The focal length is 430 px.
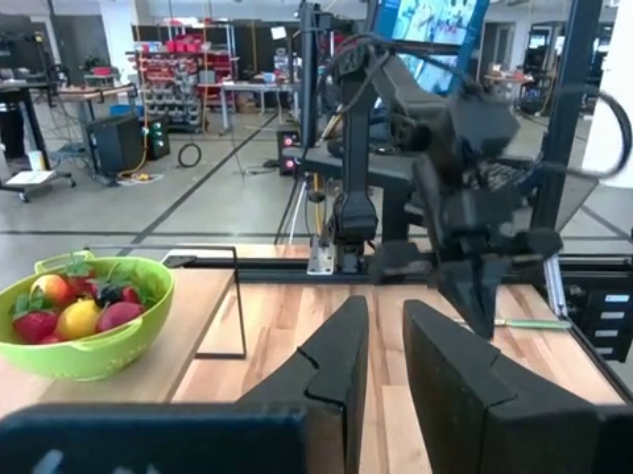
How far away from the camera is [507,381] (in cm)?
6.2

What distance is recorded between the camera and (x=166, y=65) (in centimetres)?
416.2

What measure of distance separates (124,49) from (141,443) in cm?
495.4

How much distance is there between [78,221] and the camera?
110.24 inches

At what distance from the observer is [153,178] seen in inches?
137.51

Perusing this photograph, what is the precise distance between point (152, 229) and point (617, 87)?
3.496 meters

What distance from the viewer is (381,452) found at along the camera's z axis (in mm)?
427

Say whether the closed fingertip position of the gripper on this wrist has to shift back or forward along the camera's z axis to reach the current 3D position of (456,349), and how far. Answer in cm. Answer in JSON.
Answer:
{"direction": "back", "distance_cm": 3.5}

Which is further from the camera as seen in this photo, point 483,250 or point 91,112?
point 91,112

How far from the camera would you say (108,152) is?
351.4cm

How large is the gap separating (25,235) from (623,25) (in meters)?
4.236

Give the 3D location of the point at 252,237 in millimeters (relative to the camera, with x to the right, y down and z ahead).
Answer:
(-376, 5, 2586)

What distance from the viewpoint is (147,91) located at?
13.824 feet

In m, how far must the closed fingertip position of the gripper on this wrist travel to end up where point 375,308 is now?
0.526

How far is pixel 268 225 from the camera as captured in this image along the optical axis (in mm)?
2704

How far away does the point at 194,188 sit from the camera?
328.5 centimetres

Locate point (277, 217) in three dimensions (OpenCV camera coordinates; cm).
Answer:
(-24.7, -12.3, 281.2)

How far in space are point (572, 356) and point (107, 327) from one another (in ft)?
1.767

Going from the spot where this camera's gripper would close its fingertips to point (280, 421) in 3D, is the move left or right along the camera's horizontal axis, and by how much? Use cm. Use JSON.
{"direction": "left", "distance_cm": 2.1}

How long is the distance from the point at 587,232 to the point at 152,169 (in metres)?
3.329

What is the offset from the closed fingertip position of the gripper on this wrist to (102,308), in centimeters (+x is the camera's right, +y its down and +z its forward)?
(-21.9, 4.8, 30.6)

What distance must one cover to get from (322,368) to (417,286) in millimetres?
625

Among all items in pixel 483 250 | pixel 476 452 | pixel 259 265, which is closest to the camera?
pixel 476 452

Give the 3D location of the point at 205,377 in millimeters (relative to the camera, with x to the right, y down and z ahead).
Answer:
(-133, 169, 522)

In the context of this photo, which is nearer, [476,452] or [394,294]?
[476,452]

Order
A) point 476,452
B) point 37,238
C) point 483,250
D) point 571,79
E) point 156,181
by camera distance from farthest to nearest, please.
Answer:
point 156,181, point 37,238, point 571,79, point 483,250, point 476,452

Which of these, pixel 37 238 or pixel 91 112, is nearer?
pixel 37 238
